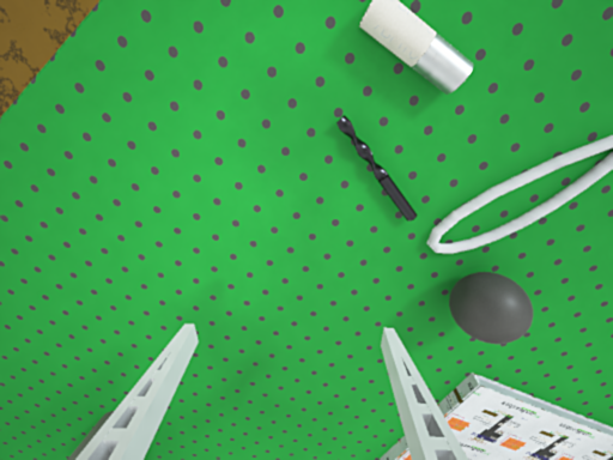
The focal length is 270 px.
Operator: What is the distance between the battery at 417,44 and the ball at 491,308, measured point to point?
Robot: 0.129 m.
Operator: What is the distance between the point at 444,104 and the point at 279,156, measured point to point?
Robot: 0.085 m.
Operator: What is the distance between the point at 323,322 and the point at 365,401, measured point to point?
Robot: 0.092 m.
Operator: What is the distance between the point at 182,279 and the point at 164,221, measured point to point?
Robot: 0.042 m.
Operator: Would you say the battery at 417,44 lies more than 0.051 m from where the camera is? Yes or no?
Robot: Yes.
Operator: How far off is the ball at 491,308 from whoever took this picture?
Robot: 0.136 m.
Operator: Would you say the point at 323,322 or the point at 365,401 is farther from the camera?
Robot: The point at 365,401.
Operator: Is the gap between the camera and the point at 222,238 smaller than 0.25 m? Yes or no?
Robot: Yes.
